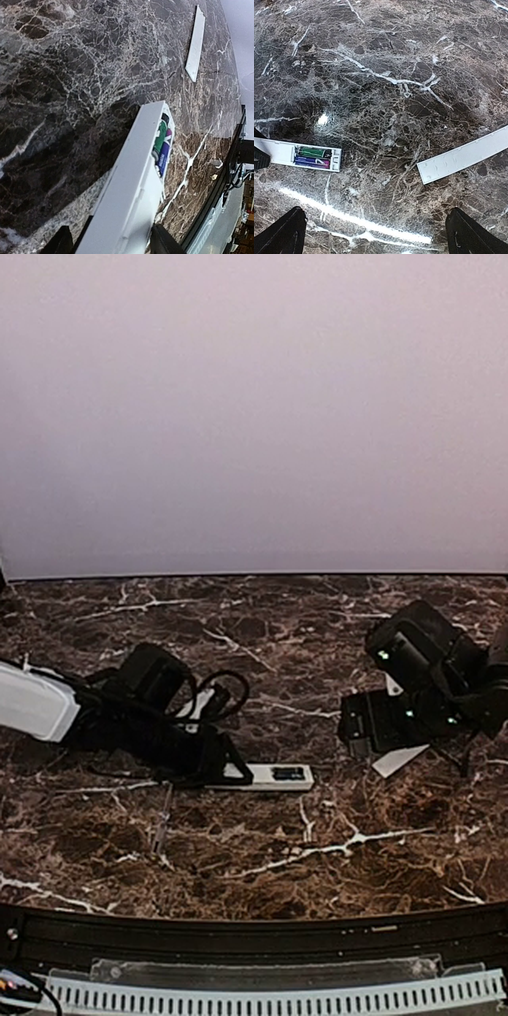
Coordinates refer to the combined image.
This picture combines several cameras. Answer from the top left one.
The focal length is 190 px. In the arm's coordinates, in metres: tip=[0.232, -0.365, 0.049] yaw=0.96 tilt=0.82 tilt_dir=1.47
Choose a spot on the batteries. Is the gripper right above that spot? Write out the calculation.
Batteries: at (159, 145)
Where the gripper would land: (112, 234)
Error right in the picture ≈ 0.044 m
Error up in the picture ≈ 0.043 m
Picture right, in the arm's axes = (cos(yaw), sin(yaw)) = (cos(0.96), sin(0.96)) = (0.574, 0.819)
Picture up, in the arm's axes = (-sin(yaw), cos(yaw)) = (-0.819, 0.574)
Move = error right · picture right + error up · picture up = 0.044 · (0.574, 0.819) + 0.043 · (-0.819, 0.574) = (-0.010, 0.061) m
New position = tip + move = (0.232, -0.365) + (-0.010, 0.061) = (0.222, -0.304) m
Length of the move = √((-0.010)² + 0.061²) = 0.062 m
Lined up (within 0.02 m)? 0.062 ≥ 0.02, so no
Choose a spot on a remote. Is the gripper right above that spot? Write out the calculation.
Remote: at (129, 193)
Where the gripper would land: (112, 234)
Error right in the picture ≈ 0.005 m
Error up in the picture ≈ 0.024 m
Picture right, in the arm's axes = (cos(yaw), sin(yaw)) = (cos(0.96), sin(0.96)) = (0.574, 0.819)
Picture up, in the arm's axes = (-sin(yaw), cos(yaw)) = (-0.819, 0.574)
Move = error right · picture right + error up · picture up = 0.005 · (0.574, 0.819) + 0.024 · (-0.819, 0.574) = (-0.017, 0.018) m
New position = tip + move = (0.232, -0.365) + (-0.017, 0.018) = (0.215, -0.347) m
Length of the move = √((-0.017)² + 0.018²) = 0.025 m
Lined up (within 0.02 m)? 0.025 ≥ 0.02, so no
